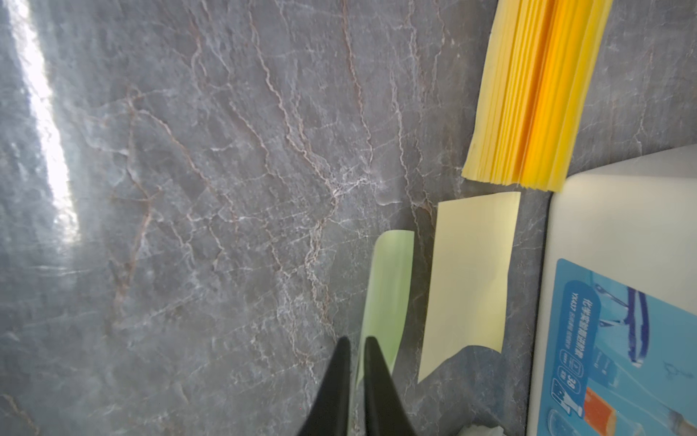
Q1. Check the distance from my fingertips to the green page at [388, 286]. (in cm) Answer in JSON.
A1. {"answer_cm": 4.6}

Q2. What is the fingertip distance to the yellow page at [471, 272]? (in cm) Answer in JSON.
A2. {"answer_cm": 9.8}

